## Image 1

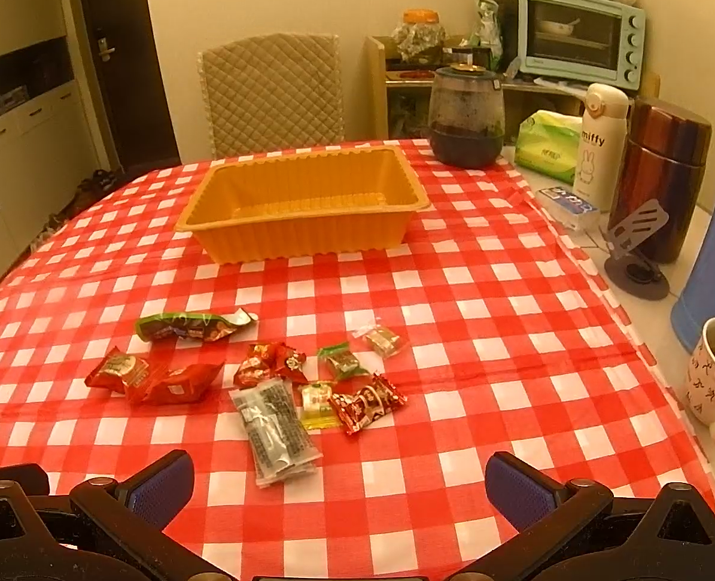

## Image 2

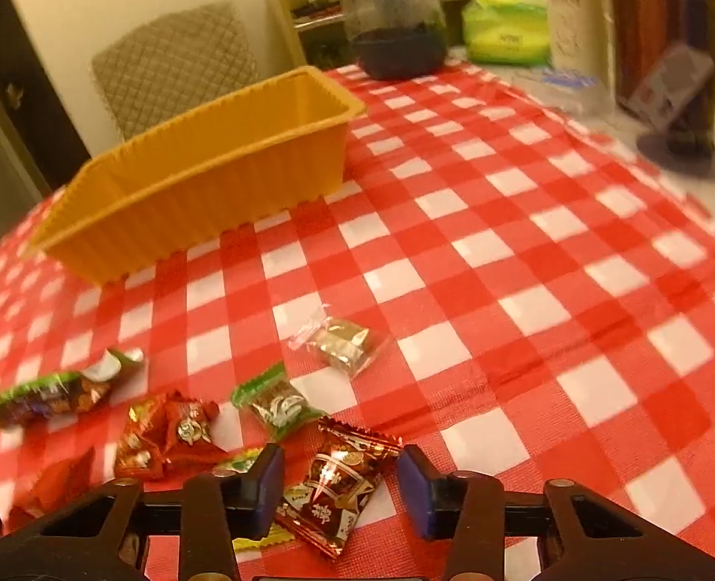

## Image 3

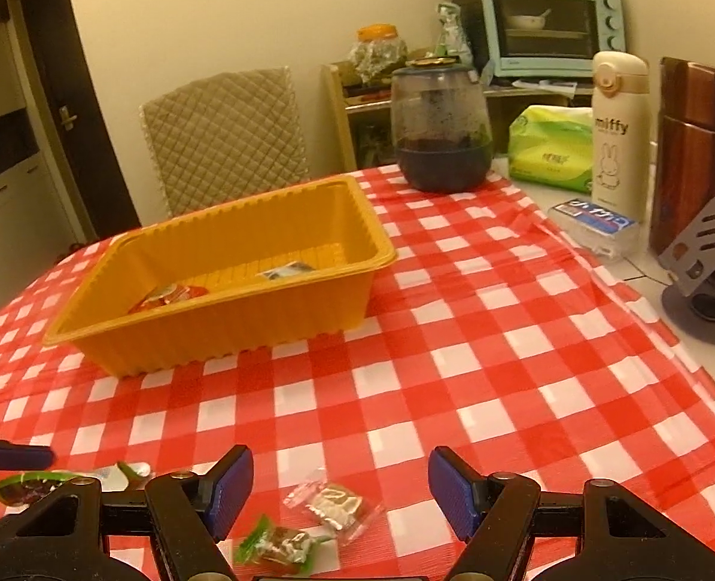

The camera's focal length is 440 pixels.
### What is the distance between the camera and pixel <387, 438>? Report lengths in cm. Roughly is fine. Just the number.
25

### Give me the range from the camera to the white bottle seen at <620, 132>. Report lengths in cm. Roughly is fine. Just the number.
39

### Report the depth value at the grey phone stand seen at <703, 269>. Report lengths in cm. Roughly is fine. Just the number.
26

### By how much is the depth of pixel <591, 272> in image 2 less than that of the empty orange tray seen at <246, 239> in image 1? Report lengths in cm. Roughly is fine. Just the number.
26

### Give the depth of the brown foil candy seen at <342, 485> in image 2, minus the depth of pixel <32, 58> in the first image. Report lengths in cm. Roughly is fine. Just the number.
-197

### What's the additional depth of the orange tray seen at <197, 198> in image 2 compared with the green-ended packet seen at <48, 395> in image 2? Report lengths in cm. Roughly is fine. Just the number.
8

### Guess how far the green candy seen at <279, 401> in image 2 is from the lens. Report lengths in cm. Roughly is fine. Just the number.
19

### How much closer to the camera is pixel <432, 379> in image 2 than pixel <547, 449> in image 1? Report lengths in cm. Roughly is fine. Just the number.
10

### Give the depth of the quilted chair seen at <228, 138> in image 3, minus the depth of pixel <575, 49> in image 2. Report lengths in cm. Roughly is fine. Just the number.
76

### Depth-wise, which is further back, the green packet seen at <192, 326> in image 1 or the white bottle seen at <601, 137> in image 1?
white bottle

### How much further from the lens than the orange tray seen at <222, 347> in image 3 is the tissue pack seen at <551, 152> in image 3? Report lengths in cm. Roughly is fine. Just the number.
20

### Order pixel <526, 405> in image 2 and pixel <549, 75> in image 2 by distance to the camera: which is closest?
pixel <526, 405> in image 2

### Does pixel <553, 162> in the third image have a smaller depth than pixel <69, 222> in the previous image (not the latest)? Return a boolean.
False

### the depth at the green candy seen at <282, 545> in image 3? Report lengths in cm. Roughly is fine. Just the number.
18

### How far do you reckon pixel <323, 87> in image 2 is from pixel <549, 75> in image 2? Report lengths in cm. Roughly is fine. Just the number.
23

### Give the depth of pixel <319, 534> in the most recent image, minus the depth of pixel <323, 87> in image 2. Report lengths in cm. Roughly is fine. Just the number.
-16

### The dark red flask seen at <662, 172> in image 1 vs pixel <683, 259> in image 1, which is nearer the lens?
dark red flask seen at <662, 172> in image 1

